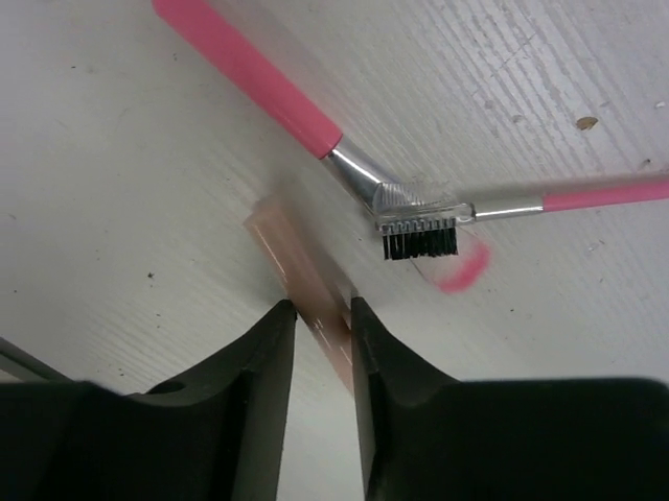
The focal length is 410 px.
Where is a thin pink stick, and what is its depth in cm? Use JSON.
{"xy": [195, 21], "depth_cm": 10.5}
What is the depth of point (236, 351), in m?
0.096
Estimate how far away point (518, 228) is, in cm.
13.2
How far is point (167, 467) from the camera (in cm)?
4.9
